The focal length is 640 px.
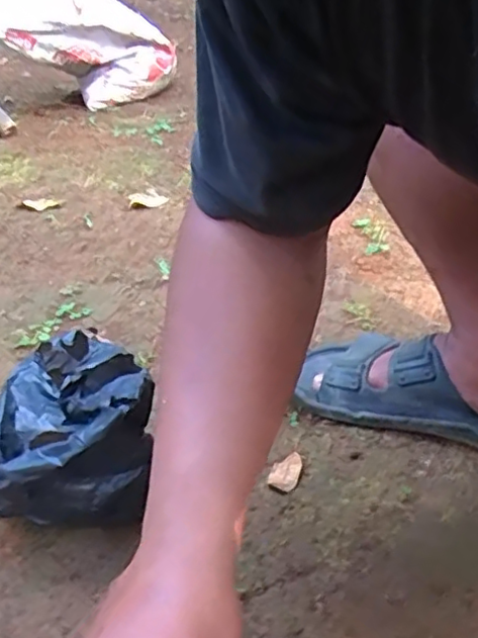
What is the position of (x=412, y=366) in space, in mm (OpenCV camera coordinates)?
(168, 46, 616)

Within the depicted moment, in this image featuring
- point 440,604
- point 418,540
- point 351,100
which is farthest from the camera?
point 418,540

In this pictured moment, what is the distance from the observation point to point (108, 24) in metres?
1.682

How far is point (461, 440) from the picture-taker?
0.622 metres

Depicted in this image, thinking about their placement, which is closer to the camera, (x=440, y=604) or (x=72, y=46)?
(x=440, y=604)

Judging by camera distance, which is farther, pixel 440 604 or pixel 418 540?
pixel 418 540

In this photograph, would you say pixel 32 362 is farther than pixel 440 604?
Yes

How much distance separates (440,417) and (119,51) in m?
1.465

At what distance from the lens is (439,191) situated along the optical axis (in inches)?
20.43

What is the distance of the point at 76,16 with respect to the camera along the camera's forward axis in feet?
5.575

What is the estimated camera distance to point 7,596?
0.517m

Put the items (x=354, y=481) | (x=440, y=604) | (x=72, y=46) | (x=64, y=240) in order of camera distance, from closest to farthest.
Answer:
(x=440, y=604), (x=354, y=481), (x=64, y=240), (x=72, y=46)

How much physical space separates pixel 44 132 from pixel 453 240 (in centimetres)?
130.6

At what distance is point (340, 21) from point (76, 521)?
1.515 ft

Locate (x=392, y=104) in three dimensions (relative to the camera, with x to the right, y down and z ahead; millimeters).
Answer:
(68, -95, 283)

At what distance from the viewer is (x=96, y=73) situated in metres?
1.715

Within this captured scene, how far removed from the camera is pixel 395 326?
2.630 ft

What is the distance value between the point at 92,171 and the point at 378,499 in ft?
3.202

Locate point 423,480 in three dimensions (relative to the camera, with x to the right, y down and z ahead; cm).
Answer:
(17.2, 15.1, 59.2)

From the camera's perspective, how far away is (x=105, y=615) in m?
0.344

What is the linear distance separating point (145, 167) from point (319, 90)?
3.436 feet

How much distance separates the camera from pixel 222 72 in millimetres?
320

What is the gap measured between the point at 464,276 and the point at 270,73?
1.059ft
